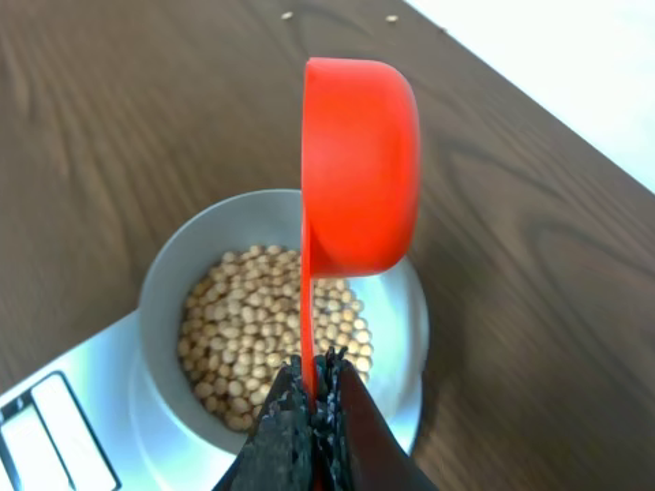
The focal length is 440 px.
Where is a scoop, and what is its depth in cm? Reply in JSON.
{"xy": [360, 131], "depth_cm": 9.8}
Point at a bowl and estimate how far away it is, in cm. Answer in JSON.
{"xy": [251, 218], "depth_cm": 21.8}
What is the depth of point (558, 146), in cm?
35.6
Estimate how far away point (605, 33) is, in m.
0.31
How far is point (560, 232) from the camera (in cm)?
31.6
